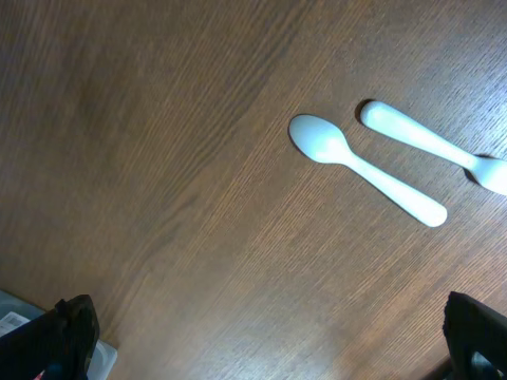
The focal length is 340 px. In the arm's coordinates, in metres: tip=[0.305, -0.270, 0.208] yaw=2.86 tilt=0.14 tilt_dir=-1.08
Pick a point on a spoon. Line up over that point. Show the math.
Spoon: pixel (318, 137)
Where the gripper would land: (287, 149)
Offset right in the image ≈ 0.025 m
Offset up in the image ≈ 0.012 m
Image right, in the arm's axes = (cos(yaw), sin(yaw)) = (cos(2.86), sin(2.86)) = (-0.961, 0.278)
Image up, in the arm's axes = (-sin(yaw), cos(yaw)) = (-0.278, -0.961)
Move = offset right · image right + offset up · image up = 0.025 · (-0.961, 0.278) + 0.012 · (-0.278, -0.961) = (-0.027, -0.005) m
Goal = tip + move = (0.305, -0.270) + (-0.027, -0.005) = (0.278, -0.275) m
Distance to move = √((-0.027)² + (-0.005)²) = 0.027 m
Lined up already (within 0.02 m)? 0.027 ≥ 0.02, so no
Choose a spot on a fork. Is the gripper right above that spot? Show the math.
Fork: pixel (501, 177)
Where the gripper would land: (287, 149)
Offset right in the image ≈ 0.174 m
Offset up in the image ≈ -0.016 m
Image right, in the arm's axes = (cos(yaw), sin(yaw)) = (cos(2.86), sin(2.86)) = (-0.961, 0.278)
Image up, in the arm's axes = (-sin(yaw), cos(yaw)) = (-0.278, -0.961)
Move = offset right · image right + offset up · image up = 0.174 · (-0.961, 0.278) + (-0.016) · (-0.278, -0.961) = (-0.163, 0.064) m
Goal = tip + move = (0.305, -0.270) + (-0.163, 0.064) = (0.142, -0.206) m
Distance to move = √((-0.163)² + 0.064²) = 0.175 m
Lined up (within 0.02 m)? 0.175 ≥ 0.02, so no
